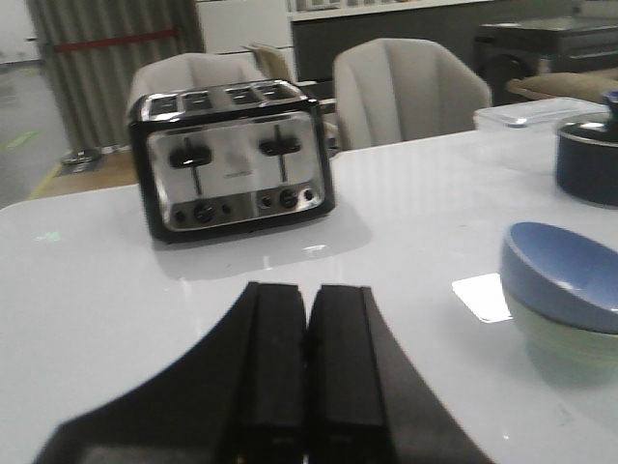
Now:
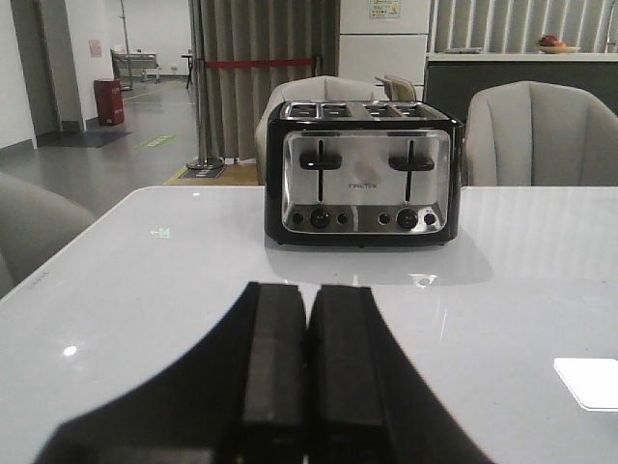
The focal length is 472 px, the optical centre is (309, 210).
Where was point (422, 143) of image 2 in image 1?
[286, 126]
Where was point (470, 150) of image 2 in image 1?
[341, 112]
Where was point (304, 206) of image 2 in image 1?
[184, 203]
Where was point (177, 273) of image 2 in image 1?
[60, 299]
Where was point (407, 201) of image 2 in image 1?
[284, 182]
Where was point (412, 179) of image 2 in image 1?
[285, 161]
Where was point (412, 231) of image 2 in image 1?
[295, 209]
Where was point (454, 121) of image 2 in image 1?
[312, 100]
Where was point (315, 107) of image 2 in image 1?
[175, 99]
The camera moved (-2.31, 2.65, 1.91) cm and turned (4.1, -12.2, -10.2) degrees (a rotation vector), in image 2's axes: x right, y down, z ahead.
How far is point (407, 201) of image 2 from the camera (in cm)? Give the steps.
Match in image 1: (284, 182)
Lens distortion: small
Without the rotation = (284, 182) rotated by (-4.1, 12.2, 10.2) degrees = (387, 221)
Disparity in x = 387 − 407 = -20 px
Pixels from centre = 387 − 309 = 78 px
Depth = (focal length × move right − pixels from centre × move ahead) ÷ disparity = (472 × (-2.31) − 78 × 1.91) ÷ (-20) = (-1090.32 − 148.98) ÷ (-20) = -1239.3 ÷ (-20) = 62.0 cm
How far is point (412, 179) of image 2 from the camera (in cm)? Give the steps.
Match in image 1: (285, 161)
Lens distortion: small
Without the rotation = (285, 161) rotated by (-4.1, 12.2, 10.2) degrees = (392, 200)
Disparity in y = 200 − 179 = 21 px
Pixels from centre = 200 − 210 = -10 px
Depth = (focal length × move down − pixels from centre × move ahead) ÷ disparity = (472 × 2.65 − (-10) × 1.91) ÷ 21 = (1250.8 − (-19.1)) ÷ 21 = 1269.9 ÷ 21 = 60.5 cm
